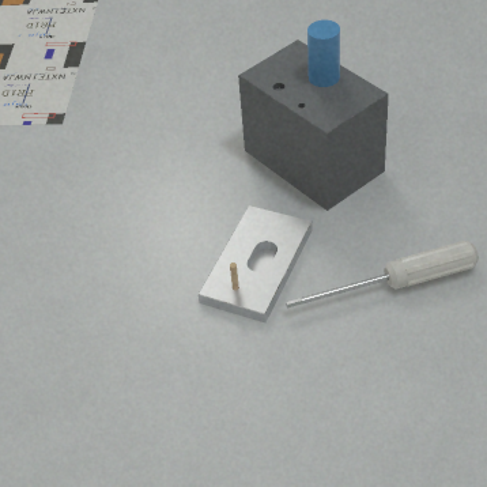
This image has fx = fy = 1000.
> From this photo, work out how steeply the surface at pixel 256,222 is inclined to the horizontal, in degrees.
0 deg
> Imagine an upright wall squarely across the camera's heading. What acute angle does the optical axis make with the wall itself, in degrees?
42 deg
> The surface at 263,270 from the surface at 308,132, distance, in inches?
3.7 inches
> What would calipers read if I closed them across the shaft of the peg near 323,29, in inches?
0.8 inches
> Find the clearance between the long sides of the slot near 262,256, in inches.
0.6 inches
